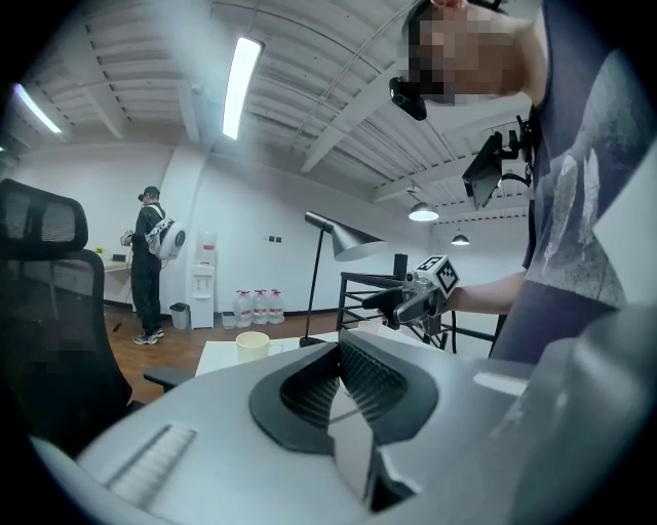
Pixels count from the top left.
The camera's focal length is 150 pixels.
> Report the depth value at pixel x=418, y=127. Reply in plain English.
Seen from the camera, pixel x=418, y=127 lies at a depth of 4.8 ft.
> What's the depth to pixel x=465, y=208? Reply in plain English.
The range from the camera to pixel x=465, y=208 is 9.6 ft.
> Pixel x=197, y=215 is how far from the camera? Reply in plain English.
From where the picture was taken, pixel x=197, y=215 is about 5.9 ft away.
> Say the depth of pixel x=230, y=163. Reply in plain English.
Relative to the camera, pixel x=230, y=163 sits at a depth of 6.5 ft.
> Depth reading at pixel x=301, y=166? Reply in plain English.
The depth of pixel x=301, y=166 is 8.3 ft.
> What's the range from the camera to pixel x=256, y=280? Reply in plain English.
By my estimate, pixel x=256, y=280 is 7.5 ft from the camera.
